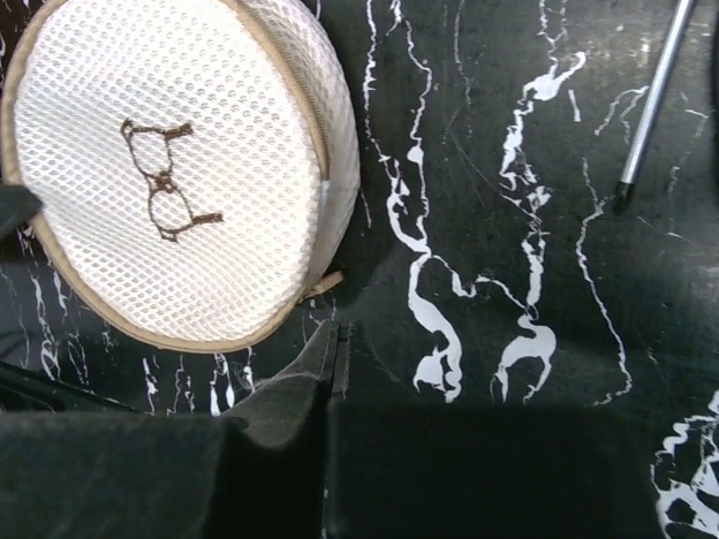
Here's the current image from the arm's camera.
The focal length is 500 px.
1. I'd like the distance from the camera to the spot at pixel column 610, row 258.
179 mm
2. I'd like the distance from the camera to the spot at pixel column 469, row 313.
213 mm
3. I'd like the distance from the camera to the spot at pixel column 205, row 173.
206 mm
